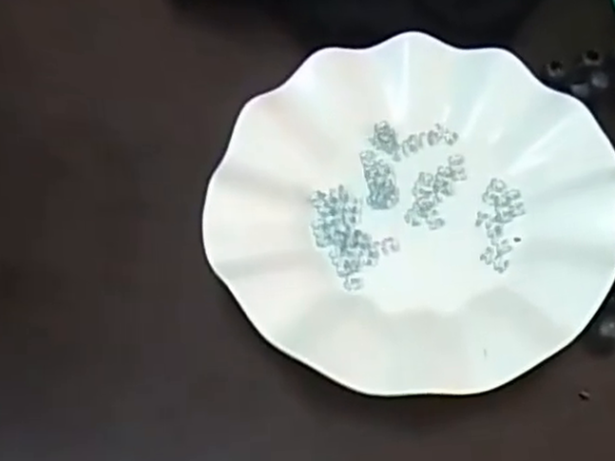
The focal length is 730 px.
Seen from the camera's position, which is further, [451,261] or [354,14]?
[354,14]

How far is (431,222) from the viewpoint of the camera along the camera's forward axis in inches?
13.65

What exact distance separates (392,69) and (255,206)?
0.105 metres

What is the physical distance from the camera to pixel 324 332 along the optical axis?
0.315 meters

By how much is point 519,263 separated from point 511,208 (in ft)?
0.103

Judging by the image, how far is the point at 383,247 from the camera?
0.343m

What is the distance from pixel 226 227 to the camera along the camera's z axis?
0.338 metres

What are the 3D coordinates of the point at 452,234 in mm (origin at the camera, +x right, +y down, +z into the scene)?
(70, 2, 343)

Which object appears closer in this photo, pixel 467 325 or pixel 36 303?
pixel 467 325

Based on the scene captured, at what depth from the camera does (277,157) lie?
0.360 m

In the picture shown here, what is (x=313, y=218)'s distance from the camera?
0.351m

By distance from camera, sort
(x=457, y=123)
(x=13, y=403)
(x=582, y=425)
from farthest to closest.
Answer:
(x=457, y=123) → (x=13, y=403) → (x=582, y=425)

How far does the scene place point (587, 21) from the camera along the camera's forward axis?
394 mm

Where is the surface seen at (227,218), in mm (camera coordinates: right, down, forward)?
(-35, -6, 341)

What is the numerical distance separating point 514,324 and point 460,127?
0.363 feet

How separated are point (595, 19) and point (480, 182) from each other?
13.1 cm

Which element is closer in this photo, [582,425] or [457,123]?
[582,425]

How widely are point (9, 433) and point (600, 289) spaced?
0.258 m

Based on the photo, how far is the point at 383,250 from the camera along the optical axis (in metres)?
0.342

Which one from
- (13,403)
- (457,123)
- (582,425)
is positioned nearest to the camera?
(582,425)

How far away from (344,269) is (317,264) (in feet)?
0.042

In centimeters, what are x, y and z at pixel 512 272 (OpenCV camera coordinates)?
(9.5, 1.9, 32.8)

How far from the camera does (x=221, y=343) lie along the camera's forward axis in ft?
1.084
